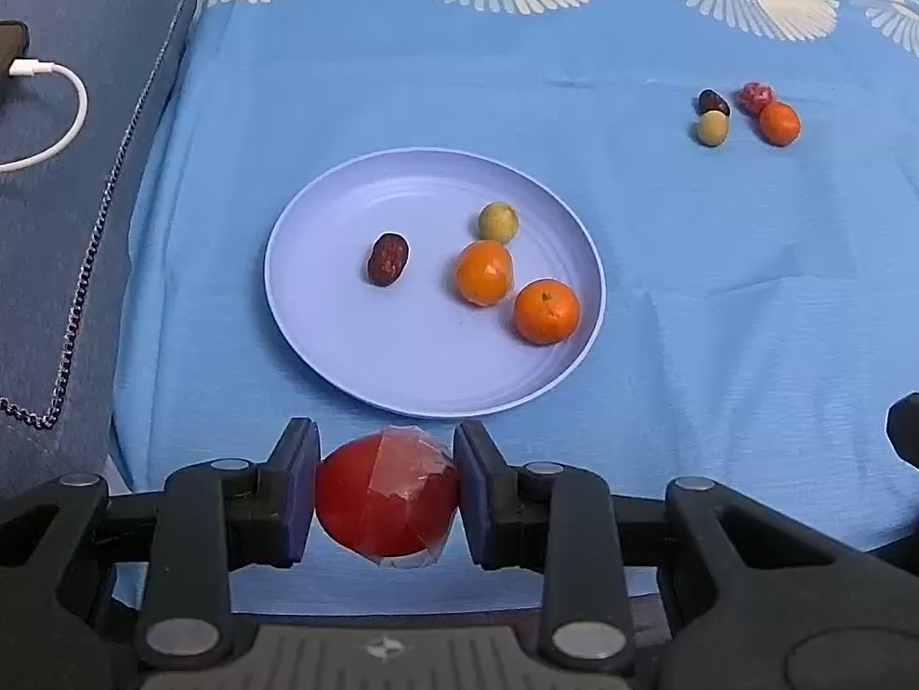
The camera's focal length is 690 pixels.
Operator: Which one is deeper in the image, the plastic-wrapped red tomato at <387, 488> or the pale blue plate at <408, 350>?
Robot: The pale blue plate.
